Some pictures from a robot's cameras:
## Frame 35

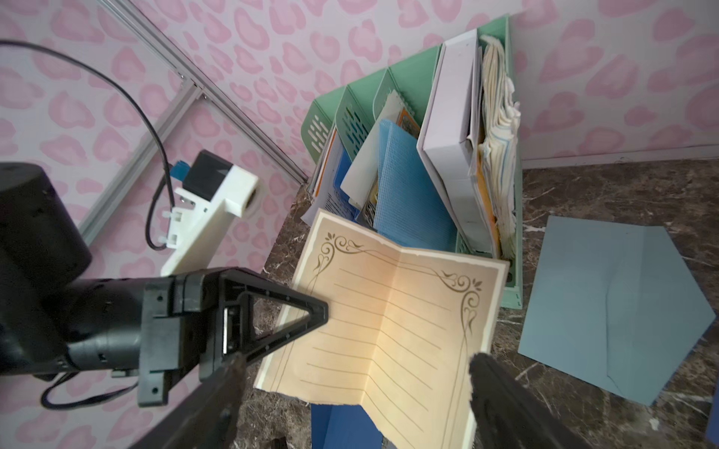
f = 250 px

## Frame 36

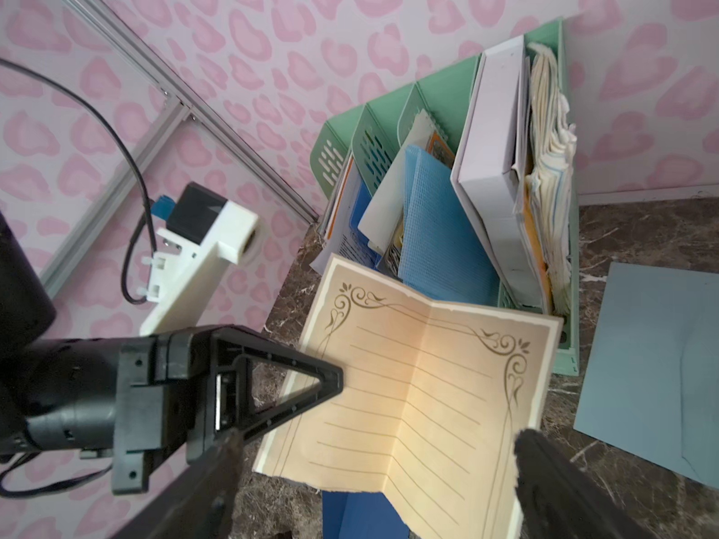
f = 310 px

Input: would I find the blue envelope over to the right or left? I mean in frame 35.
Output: Right
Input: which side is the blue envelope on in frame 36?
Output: Right
